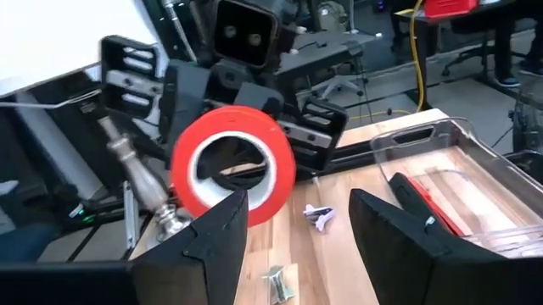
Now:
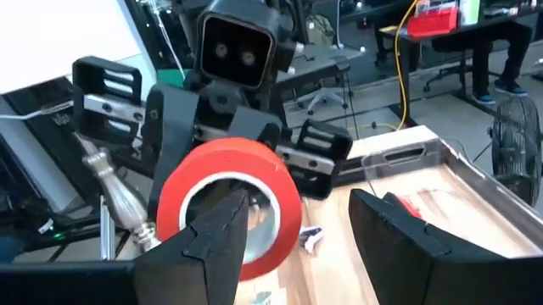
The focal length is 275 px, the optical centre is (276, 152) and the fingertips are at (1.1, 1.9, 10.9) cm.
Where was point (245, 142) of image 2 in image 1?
[248, 109]
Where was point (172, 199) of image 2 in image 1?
[184, 155]
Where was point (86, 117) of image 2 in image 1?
[109, 91]
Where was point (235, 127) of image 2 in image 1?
[240, 100]
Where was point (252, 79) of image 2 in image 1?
[258, 58]
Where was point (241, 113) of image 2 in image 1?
[246, 87]
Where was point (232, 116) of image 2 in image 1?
[237, 91]
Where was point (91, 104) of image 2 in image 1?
[114, 79]
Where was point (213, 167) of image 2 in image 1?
[218, 126]
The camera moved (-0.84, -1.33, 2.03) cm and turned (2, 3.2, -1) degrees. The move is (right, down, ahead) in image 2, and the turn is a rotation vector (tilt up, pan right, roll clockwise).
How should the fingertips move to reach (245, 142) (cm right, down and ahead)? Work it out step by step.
Match in image 1: (248, 109)
Lens distortion: small
With the camera's turn undone = (248, 109) rotated by (-2, -3.2, 1) degrees = (233, 118)
Parallax in y = 118 - 142 = -24 px
Pixels from centre = 118 - 152 = -34 px
Depth = (focal length · move down - pixels from centre · move ahead) / parallax = (275 · (-1.33) - (-34) · 2.03) / (-24) = (-365.75 - (-69.02)) / (-24) = -296.73 / (-24) = 12.4 cm
Right of the camera = (x - centre x) · depth / focal length = (245 - 276) · 12.4 / 275 = -1.4 cm
Down from the camera = (y - centre y) · depth / focal length = (142 - 152) · 12.4 / 275 = -0.5 cm
Offset = (right, down, depth) - fingertips = (-1.4, -0.5, 12.4) - (1.1, 1.9, 10.9) = (-2.5, -2.4, 1.5) cm
Between the fingers? no
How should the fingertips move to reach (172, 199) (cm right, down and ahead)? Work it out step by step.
Match in image 1: (184, 155)
Lens distortion: small
With the camera's turn undone = (184, 155) rotated by (-2, -3.2, 1) degrees = (166, 163)
Parallax in y = 163 - 199 = -36 px
Pixels from centre = 163 - 152 = 11 px
Depth = (focal length · move down - pixels from centre · move ahead) / parallax = (275 · (-1.33) - 11 · 2.03) / (-36) = (-365.75 - 22.33) / (-36) = -388.08 / (-36) = 10.8 cm
Right of the camera = (x - centre x) · depth / focal length = (172 - 276) · 10.8 / 275 = -4.1 cm
Down from the camera = (y - centre y) · depth / focal length = (199 - 152) · 10.8 / 275 = 1.8 cm
Offset = (right, down, depth) - fingertips = (-4.1, 1.8, 10.8) - (1.1, 1.9, 10.9) = (-5.2, -0.1, -0.1) cm
Between the fingers? no
